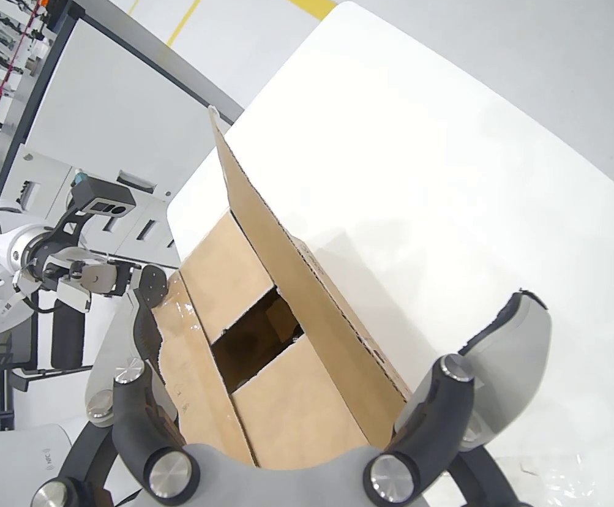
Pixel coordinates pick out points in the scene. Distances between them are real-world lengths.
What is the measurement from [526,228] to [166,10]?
10.370 ft

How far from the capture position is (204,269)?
1.160ft

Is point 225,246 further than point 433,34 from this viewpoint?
No

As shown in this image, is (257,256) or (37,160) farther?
(37,160)

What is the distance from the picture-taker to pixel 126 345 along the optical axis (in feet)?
0.308

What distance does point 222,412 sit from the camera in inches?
11.57

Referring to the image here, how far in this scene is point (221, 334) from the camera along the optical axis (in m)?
0.320

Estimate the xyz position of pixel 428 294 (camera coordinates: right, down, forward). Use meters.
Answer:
(0.150, 0.056, 0.372)

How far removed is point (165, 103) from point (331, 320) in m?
0.888

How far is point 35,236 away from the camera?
12.93 inches

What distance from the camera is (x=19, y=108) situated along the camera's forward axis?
2.347ft

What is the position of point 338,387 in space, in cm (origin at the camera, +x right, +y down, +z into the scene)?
(2.4, 10.7, 22.8)

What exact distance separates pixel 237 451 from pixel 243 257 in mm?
189

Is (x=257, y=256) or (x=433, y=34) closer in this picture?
(x=257, y=256)

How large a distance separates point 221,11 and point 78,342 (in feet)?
7.295

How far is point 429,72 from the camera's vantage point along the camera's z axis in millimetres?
422

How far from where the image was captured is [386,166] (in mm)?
432
